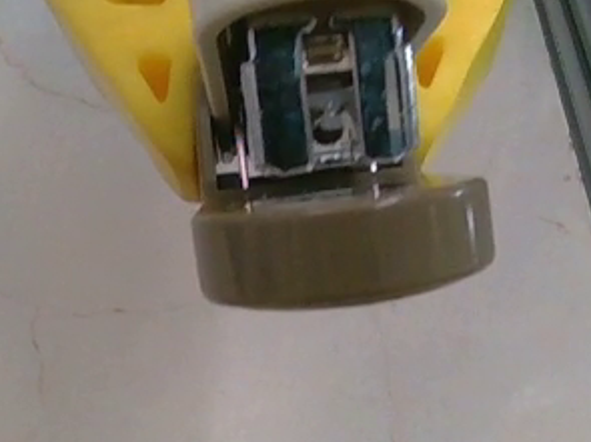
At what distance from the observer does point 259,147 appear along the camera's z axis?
0.232 ft

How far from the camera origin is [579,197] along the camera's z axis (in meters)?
0.328

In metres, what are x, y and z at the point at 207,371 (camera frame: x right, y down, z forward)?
(-0.033, 0.056, 0.292)

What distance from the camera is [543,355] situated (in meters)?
0.279

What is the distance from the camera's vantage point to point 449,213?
2.52 inches

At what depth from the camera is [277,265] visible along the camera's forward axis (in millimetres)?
64

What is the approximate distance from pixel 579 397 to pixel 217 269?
23.2 cm

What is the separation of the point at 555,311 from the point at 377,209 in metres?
0.249

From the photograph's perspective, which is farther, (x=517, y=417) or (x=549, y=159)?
(x=549, y=159)

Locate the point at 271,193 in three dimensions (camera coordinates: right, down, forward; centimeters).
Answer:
(-0.2, -0.2, 7.2)

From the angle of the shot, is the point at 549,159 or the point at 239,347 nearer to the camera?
the point at 239,347

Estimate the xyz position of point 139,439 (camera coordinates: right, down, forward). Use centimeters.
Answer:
(-5.5, 7.8, 27.7)

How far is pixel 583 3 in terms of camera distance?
414 mm

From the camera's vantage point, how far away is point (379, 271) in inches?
2.46

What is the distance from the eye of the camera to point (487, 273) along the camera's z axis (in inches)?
12.10

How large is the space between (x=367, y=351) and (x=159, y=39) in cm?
20.0

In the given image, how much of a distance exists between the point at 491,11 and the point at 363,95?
4.5cm

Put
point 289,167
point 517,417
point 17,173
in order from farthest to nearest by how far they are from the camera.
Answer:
point 17,173, point 517,417, point 289,167

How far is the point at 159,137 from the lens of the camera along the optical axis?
10.9cm

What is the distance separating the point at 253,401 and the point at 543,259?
0.127 metres

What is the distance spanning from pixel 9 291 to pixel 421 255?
29.9 centimetres

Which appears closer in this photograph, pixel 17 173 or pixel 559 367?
pixel 559 367

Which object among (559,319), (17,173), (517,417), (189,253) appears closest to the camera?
(517,417)
